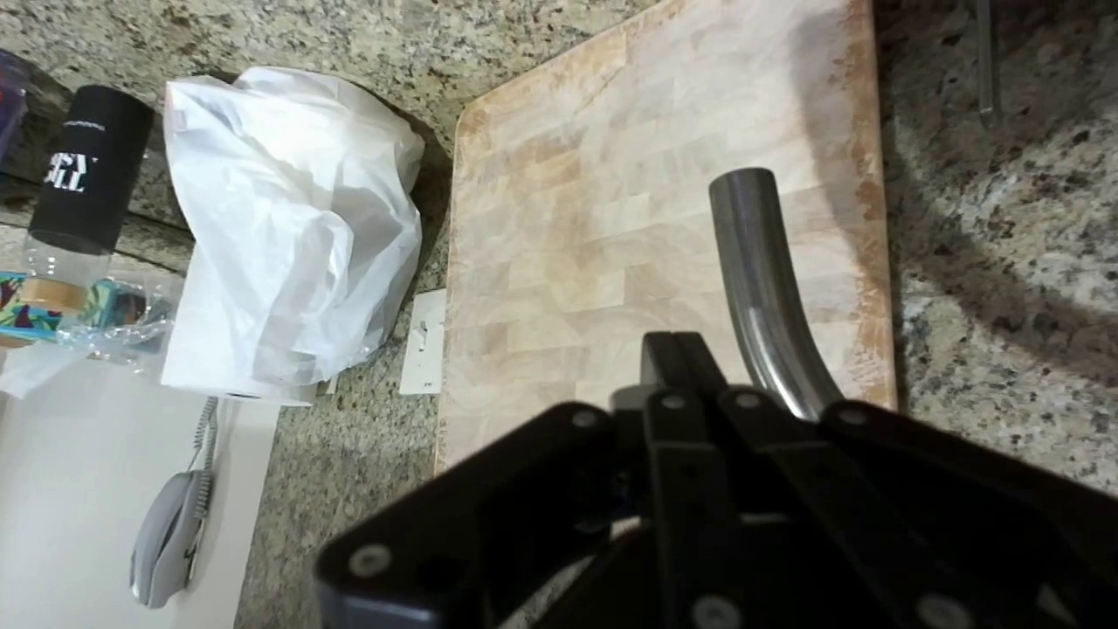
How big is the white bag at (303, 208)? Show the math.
Physical size ≈ 31.7 cm
Edge pixels: (283, 69), (329, 377)
Size in the image = √((329 - 283)² + (377 - 69)²) = 311 px
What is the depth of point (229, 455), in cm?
101.6
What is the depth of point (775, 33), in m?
0.385
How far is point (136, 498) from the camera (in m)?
1.283
